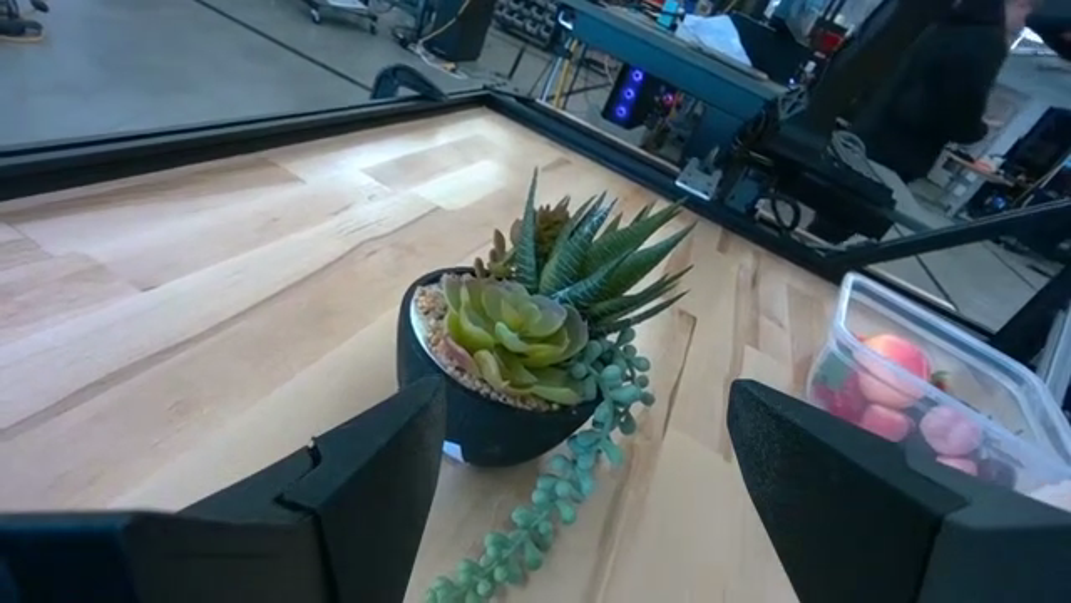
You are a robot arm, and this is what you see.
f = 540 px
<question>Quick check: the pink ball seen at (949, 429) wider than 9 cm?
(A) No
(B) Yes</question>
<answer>A</answer>
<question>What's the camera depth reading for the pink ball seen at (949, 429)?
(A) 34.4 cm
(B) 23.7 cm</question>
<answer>A</answer>
